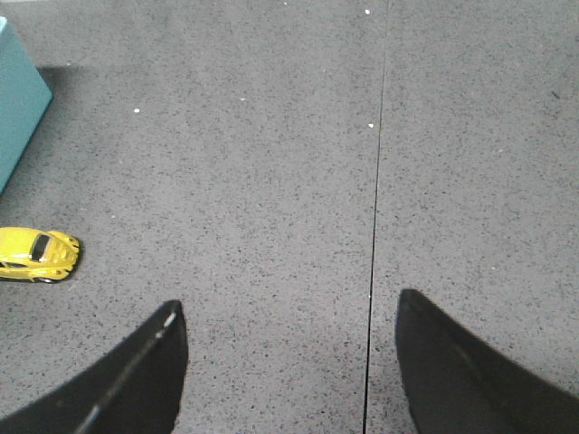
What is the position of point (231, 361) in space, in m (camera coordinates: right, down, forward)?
(-0.044, 0.122, 0.351)

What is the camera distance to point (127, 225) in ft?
1.425

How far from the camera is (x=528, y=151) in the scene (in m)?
0.415

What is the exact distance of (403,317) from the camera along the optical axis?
10.7 cm

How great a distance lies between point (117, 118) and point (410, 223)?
0.347 m

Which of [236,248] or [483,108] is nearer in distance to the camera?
[236,248]

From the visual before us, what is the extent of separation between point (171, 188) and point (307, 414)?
0.248m

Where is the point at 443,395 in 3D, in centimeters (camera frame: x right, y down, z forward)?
(3.0, 3.6, 8.6)

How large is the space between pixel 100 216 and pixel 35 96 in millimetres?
183

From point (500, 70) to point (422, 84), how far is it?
0.082m

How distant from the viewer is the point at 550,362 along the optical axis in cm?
32.0

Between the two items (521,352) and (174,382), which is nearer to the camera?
(174,382)

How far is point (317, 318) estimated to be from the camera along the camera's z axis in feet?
1.179

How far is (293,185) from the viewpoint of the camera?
432 mm

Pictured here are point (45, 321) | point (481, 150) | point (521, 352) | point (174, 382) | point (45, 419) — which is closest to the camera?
point (45, 419)

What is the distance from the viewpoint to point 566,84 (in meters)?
0.451

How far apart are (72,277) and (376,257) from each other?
277 mm

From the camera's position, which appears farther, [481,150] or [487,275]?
[481,150]

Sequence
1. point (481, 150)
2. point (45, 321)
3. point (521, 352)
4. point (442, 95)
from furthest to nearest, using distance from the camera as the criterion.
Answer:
point (442, 95)
point (481, 150)
point (45, 321)
point (521, 352)

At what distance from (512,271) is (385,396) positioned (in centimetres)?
14.2

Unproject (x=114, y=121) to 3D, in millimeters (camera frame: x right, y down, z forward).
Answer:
(-197, -97, 512)

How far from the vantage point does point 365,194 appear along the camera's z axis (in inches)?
16.34

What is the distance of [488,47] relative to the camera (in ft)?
1.615
